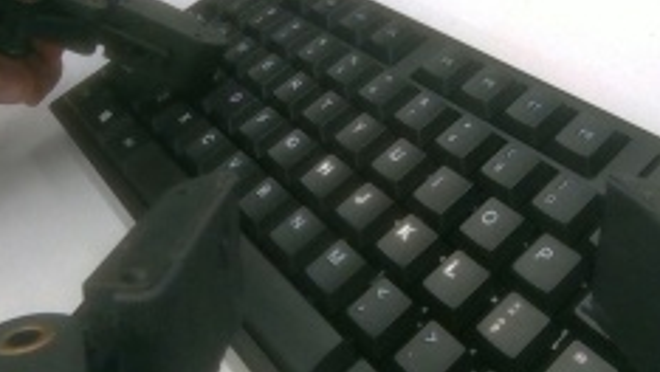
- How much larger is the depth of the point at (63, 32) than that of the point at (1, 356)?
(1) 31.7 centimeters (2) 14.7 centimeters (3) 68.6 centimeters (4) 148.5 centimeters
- 2
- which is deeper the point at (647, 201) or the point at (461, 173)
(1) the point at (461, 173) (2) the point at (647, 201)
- 1
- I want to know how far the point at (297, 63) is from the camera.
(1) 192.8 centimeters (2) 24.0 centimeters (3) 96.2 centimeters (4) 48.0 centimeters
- 2
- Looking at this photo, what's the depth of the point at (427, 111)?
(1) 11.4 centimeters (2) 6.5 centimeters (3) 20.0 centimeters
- 3
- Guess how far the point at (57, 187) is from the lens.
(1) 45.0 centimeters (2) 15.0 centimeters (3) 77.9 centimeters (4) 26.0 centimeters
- 4
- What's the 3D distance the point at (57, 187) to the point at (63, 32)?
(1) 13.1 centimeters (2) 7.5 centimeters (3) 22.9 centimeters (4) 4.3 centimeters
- 2
